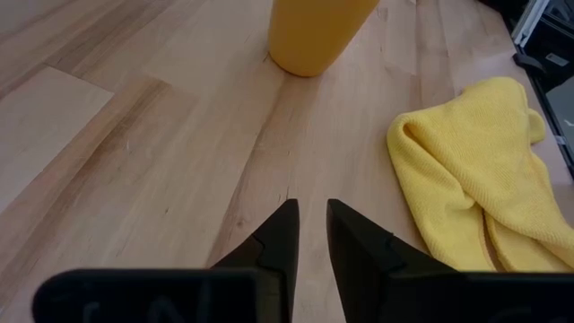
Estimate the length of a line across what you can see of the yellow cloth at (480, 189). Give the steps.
True span: about 14.4 cm
Edges: (455, 99), (500, 261)
Apparent span = sqrt((500 - 455)^2 + (261 - 99)^2) = 168 px
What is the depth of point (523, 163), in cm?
24.4
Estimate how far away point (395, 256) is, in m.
0.063
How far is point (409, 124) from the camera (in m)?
0.234
